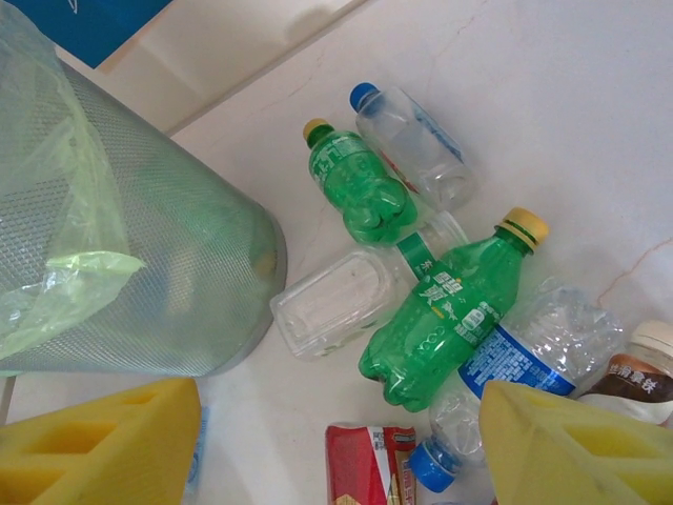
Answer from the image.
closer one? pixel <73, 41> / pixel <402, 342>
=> pixel <402, 342>
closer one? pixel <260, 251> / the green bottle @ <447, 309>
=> the green bottle @ <447, 309>
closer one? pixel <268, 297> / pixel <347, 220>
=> pixel <347, 220>
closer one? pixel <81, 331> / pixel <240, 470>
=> pixel <81, 331>
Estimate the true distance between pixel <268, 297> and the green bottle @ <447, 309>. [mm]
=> 198 mm
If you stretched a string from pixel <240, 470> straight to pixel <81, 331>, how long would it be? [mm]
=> 205 mm
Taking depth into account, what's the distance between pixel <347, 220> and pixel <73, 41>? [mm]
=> 488 mm
